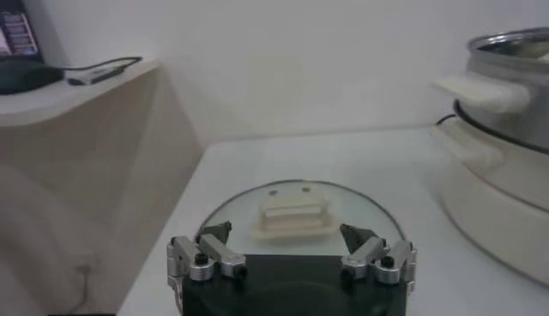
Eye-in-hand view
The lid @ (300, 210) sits 0.360 meters from the camera.
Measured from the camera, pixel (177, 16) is 0.570 meters away.
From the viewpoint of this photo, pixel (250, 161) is 0.584 meters away.
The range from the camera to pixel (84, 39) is 0.604 meters.
